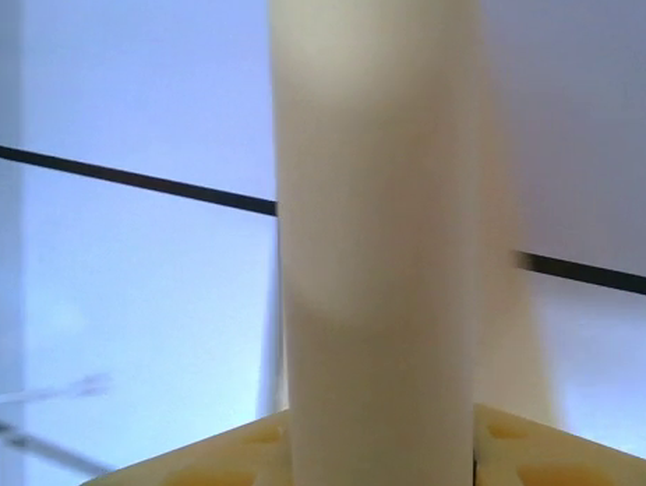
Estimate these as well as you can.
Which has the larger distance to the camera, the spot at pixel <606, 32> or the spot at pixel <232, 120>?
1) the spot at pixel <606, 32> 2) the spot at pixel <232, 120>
2
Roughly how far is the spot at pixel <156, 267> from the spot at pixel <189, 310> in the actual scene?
0.016 meters
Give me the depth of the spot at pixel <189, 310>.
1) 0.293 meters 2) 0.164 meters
2
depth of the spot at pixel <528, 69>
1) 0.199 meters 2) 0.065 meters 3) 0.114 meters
3
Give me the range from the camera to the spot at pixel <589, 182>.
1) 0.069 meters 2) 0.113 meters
2
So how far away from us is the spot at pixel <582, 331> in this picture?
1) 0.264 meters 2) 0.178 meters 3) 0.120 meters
3
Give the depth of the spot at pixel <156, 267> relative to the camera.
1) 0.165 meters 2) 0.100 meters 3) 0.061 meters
1
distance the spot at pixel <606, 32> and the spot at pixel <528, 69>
0.017 meters
